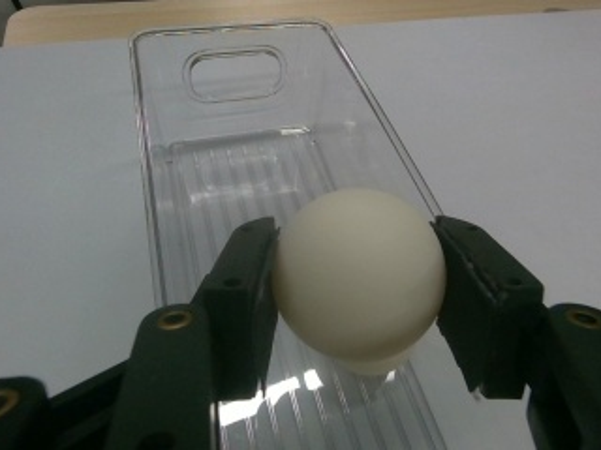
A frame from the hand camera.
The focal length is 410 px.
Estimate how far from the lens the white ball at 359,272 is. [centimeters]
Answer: The z-distance from the camera to the white ball at 359,272 is 7.1 centimeters.
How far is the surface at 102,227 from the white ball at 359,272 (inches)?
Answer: The distance from the surface at 102,227 to the white ball at 359,272 is 7.6 inches.
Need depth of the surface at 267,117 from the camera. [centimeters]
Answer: From where the picture was taken, the surface at 267,117 is about 26.2 centimeters away.
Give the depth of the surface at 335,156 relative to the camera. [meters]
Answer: The range from the camera to the surface at 335,156 is 0.262 meters.
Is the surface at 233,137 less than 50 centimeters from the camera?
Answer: Yep
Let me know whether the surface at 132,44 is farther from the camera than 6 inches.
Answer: Yep
